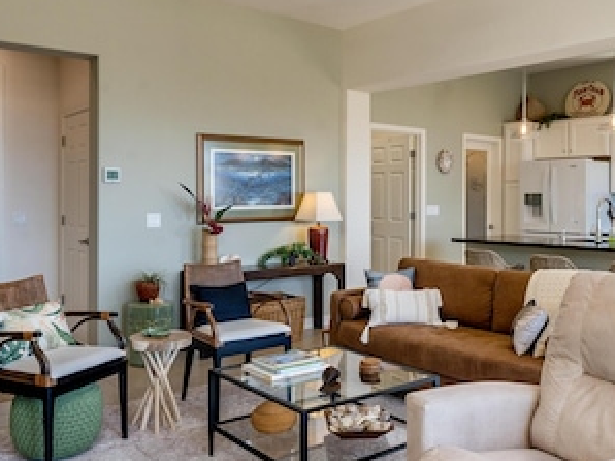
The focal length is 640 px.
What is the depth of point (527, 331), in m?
3.504
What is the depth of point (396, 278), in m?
4.523
